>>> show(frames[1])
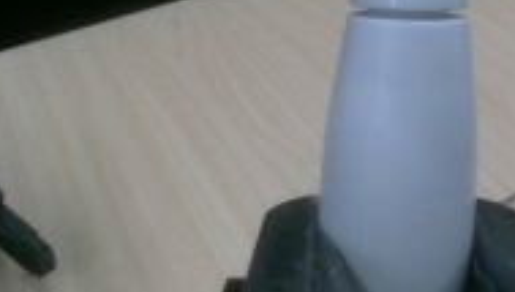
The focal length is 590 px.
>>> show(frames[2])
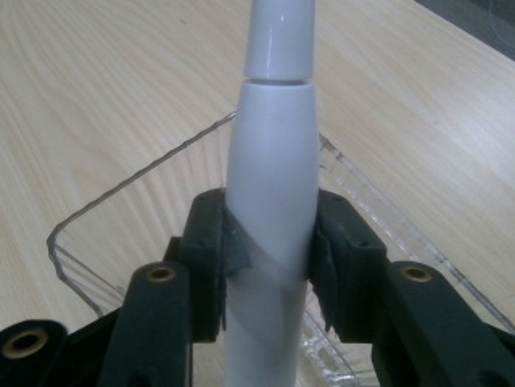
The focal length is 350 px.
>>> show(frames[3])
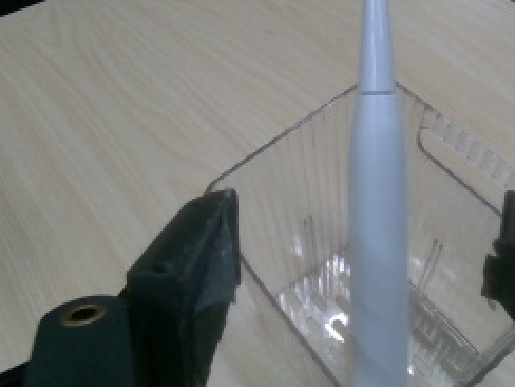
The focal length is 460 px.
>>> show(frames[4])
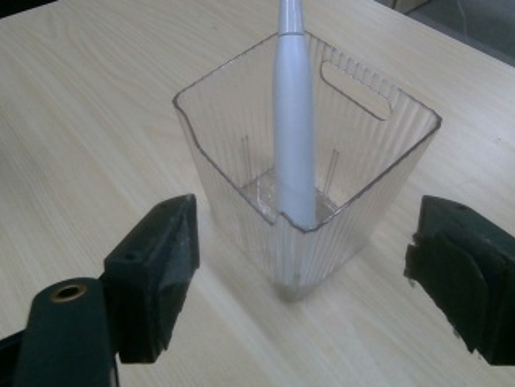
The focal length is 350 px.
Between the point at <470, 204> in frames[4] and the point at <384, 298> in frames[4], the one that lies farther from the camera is the point at <470, 204> in frames[4].
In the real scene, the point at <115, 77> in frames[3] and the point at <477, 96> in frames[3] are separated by 29.6cm, point to point.
